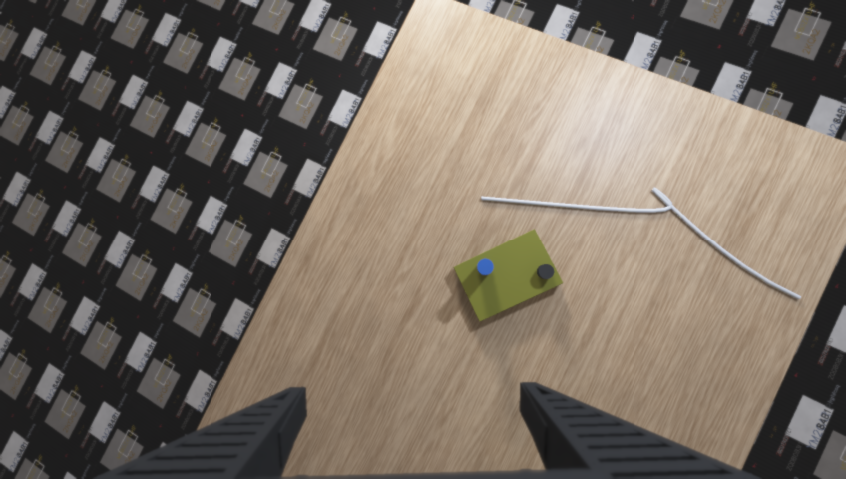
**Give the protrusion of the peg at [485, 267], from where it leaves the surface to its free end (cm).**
5.4 centimeters

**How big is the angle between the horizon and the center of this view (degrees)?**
80°

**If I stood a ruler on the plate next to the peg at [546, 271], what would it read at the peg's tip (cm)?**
1.6 centimeters

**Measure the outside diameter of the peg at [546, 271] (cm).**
1.7 centimeters

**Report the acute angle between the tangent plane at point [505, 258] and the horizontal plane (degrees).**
0°

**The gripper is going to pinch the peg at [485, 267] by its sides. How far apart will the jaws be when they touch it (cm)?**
1.7 centimeters

